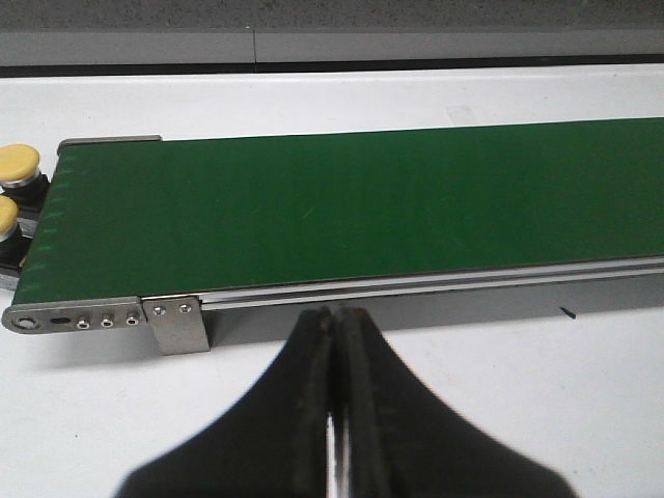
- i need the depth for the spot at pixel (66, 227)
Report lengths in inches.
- Its depth is about 13.8 in.
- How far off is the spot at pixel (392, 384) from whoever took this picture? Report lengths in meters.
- It's about 0.079 m away.
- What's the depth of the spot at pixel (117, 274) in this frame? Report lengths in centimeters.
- Close to 32.7 cm.
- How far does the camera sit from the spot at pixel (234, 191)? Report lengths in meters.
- Its depth is about 0.381 m.
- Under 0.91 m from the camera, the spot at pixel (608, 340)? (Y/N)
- Y
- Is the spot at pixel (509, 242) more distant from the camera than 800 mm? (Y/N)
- N
